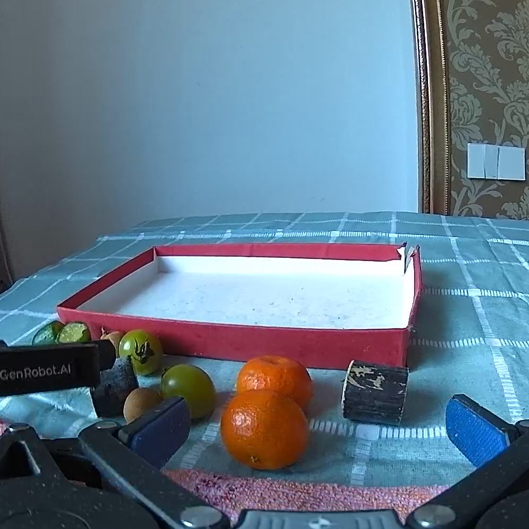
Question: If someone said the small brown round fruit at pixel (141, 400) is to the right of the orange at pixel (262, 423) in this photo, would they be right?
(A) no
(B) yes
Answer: A

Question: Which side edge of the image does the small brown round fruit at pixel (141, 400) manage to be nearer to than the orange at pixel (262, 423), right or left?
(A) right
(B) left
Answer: B

